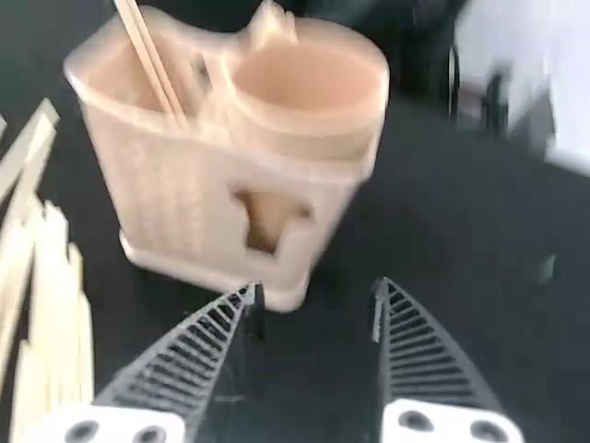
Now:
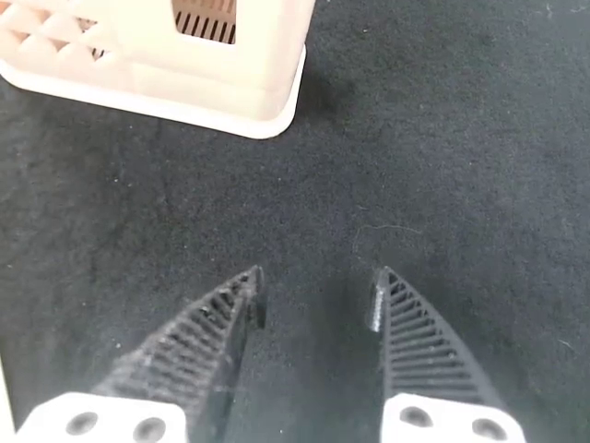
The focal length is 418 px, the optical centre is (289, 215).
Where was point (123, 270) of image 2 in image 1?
hidden
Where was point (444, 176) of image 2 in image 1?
hidden
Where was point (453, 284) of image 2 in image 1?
hidden
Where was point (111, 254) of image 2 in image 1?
hidden
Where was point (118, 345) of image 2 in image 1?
hidden
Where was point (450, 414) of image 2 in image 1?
on the gripper
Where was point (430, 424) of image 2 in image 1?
on the gripper
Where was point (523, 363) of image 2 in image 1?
out of view
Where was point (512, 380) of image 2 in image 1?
out of view
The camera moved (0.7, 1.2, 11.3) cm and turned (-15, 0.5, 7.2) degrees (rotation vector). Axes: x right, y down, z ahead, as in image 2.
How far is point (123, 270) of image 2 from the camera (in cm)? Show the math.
Same point in image 1: hidden, so can't triangulate
Estimated depth ≈ 17.5 cm
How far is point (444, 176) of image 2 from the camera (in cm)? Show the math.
Same point in image 1: hidden, so can't triangulate
Estimated depth ≈ 20.6 cm
